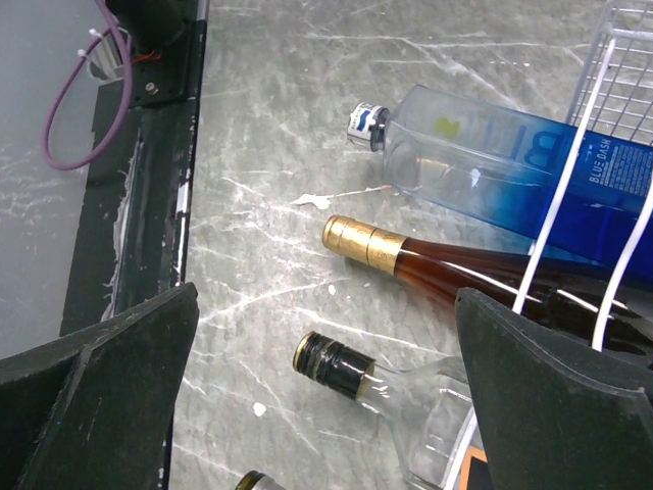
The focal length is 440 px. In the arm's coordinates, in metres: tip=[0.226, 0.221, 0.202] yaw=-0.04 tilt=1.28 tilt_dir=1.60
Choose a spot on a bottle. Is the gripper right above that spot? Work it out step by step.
Bottle: pixel (417, 398)
Going straight down, the gripper lands at: (393, 369)
Gap right in the picture ≈ 0.021 m
Gap up in the picture ≈ -0.025 m
Picture right, in the arm's axes = (cos(yaw), sin(yaw)) = (cos(-0.04), sin(-0.04)) = (0.999, -0.040)
Picture up, in the arm's axes = (-sin(yaw), cos(yaw)) = (0.040, 0.999)
Move = gap right * picture right + gap up * picture up = 0.021 * (0.999, -0.040) + (-0.025) * (0.040, 0.999) = (0.020, -0.026) m
New position = tip + move = (0.226, 0.221) + (0.020, -0.026) = (0.246, 0.195) m
Length of the move = sqrt(0.020^2 + (-0.026)^2) = 0.033 m
Lined up (within 0.02 m)? 0.033 >= 0.02, so no
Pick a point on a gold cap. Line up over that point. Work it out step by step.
Gold cap: pixel (358, 240)
Going straight down, the gripper lands at: (393, 369)
Gap right in the picture ≈ -0.016 m
Gap up in the picture ≈ 0.085 m
Picture right, in the arm's axes = (cos(yaw), sin(yaw)) = (cos(-0.04), sin(-0.04)) = (0.999, -0.040)
Picture up, in the arm's axes = (-sin(yaw), cos(yaw)) = (0.040, 0.999)
Move = gap right * picture right + gap up * picture up = -0.016 * (0.999, -0.040) + 0.085 * (0.040, 0.999) = (-0.013, 0.086) m
New position = tip + move = (0.226, 0.221) + (-0.013, 0.086) = (0.213, 0.307) m
Length of the move = sqrt((-0.013)^2 + 0.086^2) = 0.087 m
Lined up to begin with (within 0.02 m)? 0.087 >= 0.02, so no
